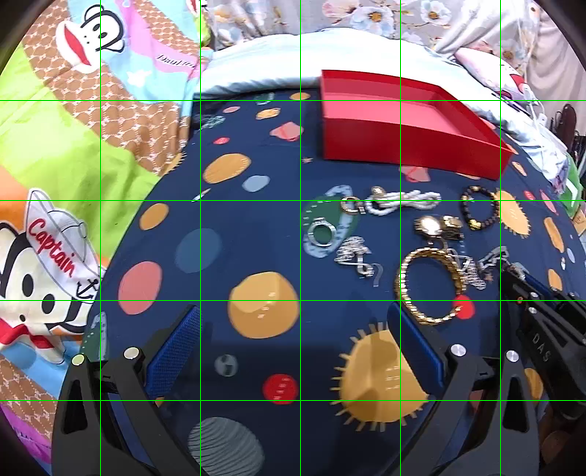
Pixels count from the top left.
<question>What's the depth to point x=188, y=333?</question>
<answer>9.5cm.</answer>
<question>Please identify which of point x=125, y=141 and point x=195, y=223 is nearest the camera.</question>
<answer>Point x=195, y=223.</answer>
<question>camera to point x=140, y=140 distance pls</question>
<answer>27.2cm.</answer>
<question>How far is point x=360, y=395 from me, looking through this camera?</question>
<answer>10.3cm.</answer>
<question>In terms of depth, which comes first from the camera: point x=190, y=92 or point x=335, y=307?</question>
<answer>Point x=335, y=307.</answer>
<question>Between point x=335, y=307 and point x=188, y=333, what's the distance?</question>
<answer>8.9cm.</answer>
